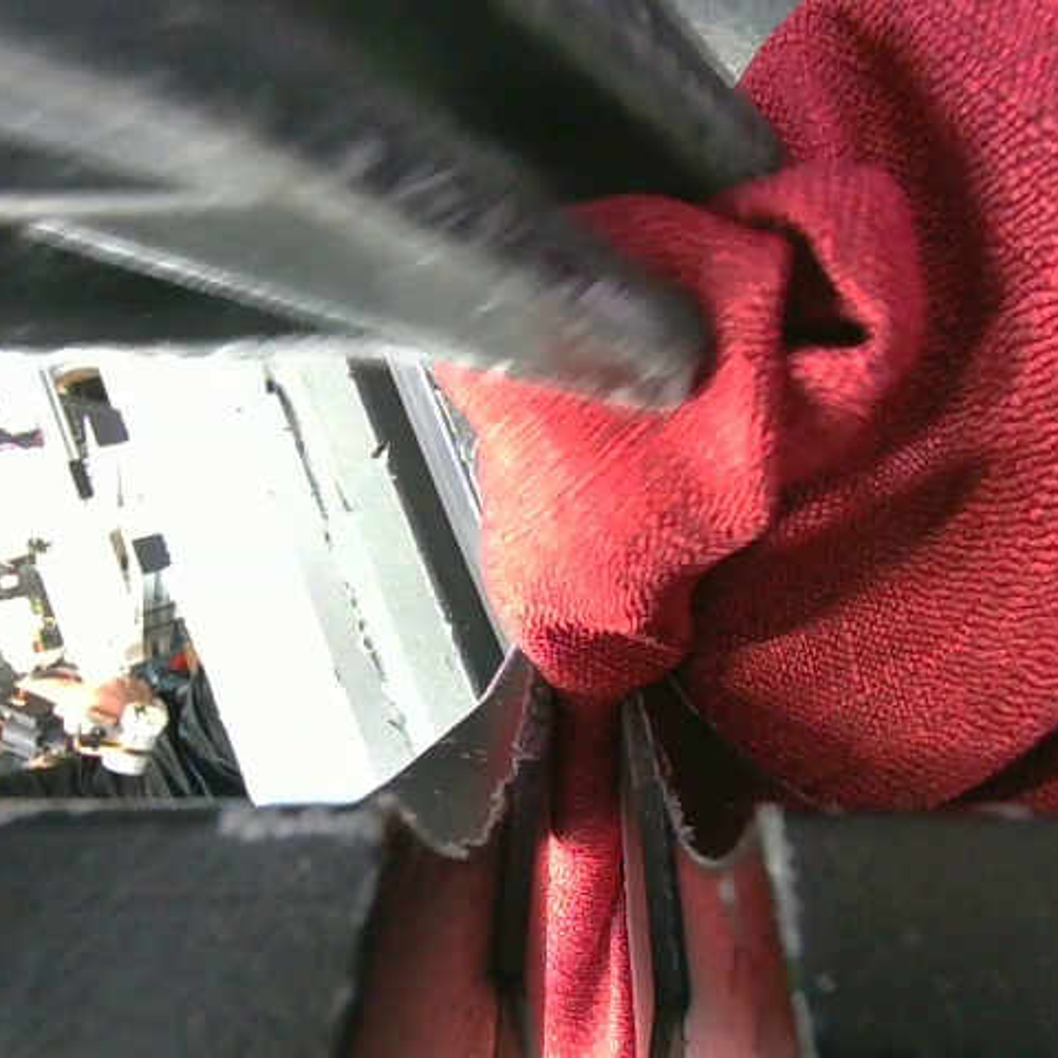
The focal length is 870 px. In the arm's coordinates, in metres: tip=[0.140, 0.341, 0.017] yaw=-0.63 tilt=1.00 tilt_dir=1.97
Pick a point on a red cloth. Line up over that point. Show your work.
Red cloth: pixel (937, 549)
Going straight down, the gripper lands at: (591, 650)
Offset right in the image ≈ 0.062 m
Offset up in the image ≈ 0.043 m
Image right, in the arm's axes = (cos(yaw), sin(yaw)) = (cos(-0.63), sin(-0.63)) = (0.808, -0.589)
Image up, in the arm's axes = (-sin(yaw), cos(yaw)) = (0.589, 0.808)
Move = offset right * image right + offset up * image up = 0.062 * (0.808, -0.589) + 0.043 * (0.589, 0.808) = (0.075, -0.002) m
New position = tip + move = (0.140, 0.341) + (0.075, -0.002) = (0.215, 0.339) m
Distance to move = sqrt(0.075^2 + (-0.002)^2) = 0.075 m
Lined up before moving (within 0.02 m)? 0.075 >= 0.02, so no
